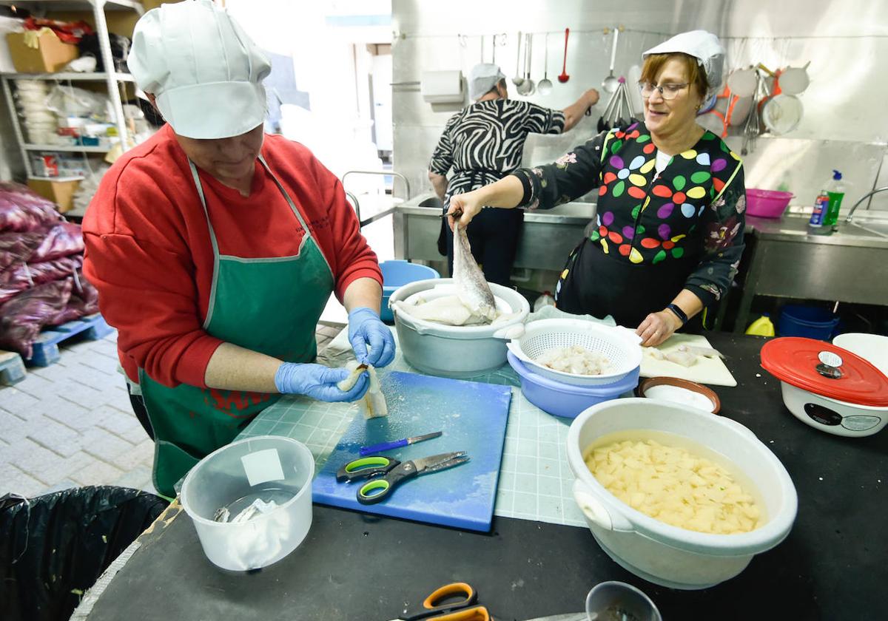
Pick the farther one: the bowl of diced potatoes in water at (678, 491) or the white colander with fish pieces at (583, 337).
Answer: the white colander with fish pieces
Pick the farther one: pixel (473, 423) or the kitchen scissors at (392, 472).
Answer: pixel (473, 423)
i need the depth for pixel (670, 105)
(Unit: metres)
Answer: 1.418 metres
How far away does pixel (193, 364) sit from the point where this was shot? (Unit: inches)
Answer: 40.7 inches
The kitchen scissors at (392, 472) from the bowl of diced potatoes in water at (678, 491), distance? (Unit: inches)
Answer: 17.0 inches
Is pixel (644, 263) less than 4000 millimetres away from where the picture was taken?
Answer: yes
